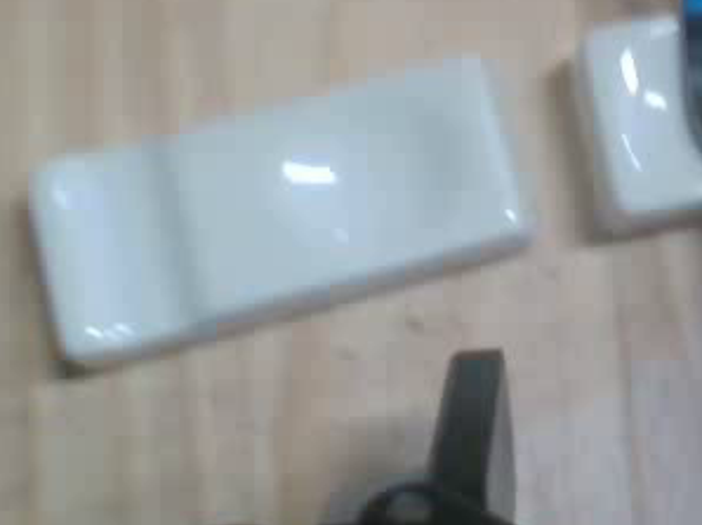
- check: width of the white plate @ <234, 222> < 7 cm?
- Yep.
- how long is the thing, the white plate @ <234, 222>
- That's around 7.3 cm.
